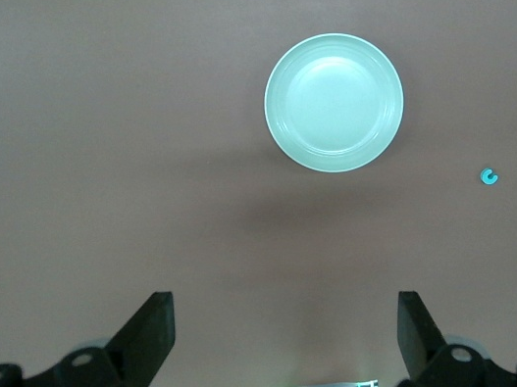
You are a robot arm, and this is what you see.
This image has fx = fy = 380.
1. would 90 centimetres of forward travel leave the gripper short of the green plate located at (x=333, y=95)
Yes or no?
No
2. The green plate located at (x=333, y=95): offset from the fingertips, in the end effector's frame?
Shift 0.042 metres to the right, 0.116 metres up and 0.404 metres forward.
